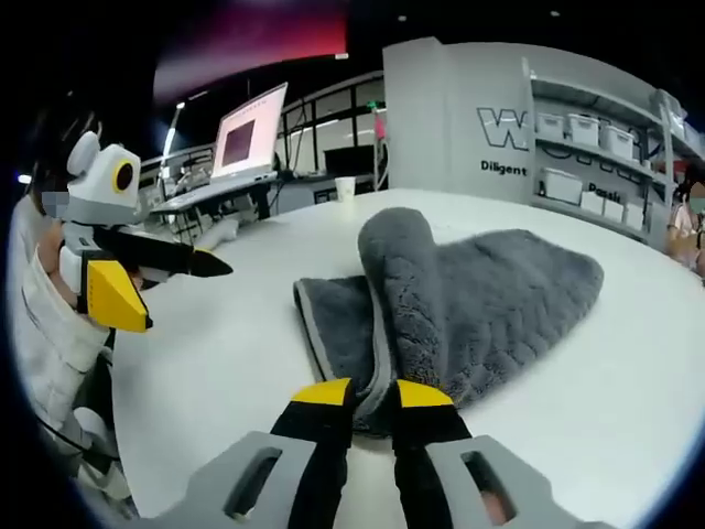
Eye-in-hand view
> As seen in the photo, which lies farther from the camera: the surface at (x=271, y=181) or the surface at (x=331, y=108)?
The surface at (x=331, y=108).
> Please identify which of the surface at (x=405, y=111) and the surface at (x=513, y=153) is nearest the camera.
The surface at (x=513, y=153).
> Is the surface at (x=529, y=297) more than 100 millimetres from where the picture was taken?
Yep.
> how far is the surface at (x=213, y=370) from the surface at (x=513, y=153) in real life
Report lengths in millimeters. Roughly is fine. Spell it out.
Two thousand seven hundred ninety-one millimetres.
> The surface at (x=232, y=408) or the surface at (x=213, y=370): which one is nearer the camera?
The surface at (x=232, y=408).
